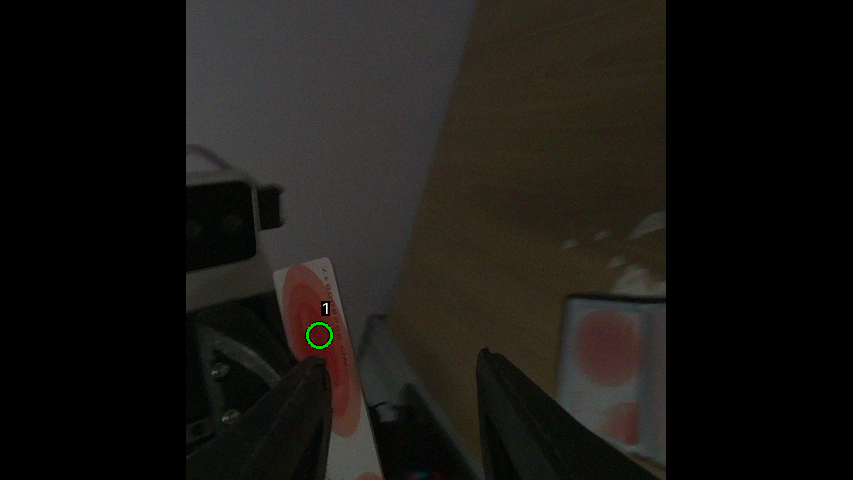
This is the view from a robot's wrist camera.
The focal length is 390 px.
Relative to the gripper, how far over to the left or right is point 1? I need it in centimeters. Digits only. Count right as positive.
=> -2.6
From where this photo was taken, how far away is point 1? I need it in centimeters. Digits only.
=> 11.9
